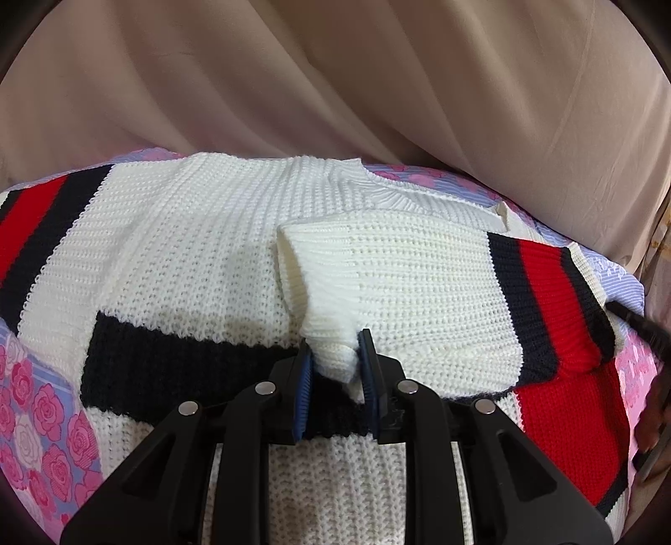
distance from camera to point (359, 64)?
approximately 198 millimetres

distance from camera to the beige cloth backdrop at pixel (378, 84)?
approximately 215 millimetres

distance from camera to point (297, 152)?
approximately 300 millimetres

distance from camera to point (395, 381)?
approximately 84 millimetres

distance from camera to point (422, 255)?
approximately 142 millimetres

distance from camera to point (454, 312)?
approximately 141 millimetres

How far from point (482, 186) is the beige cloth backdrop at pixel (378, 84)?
approximately 196 millimetres

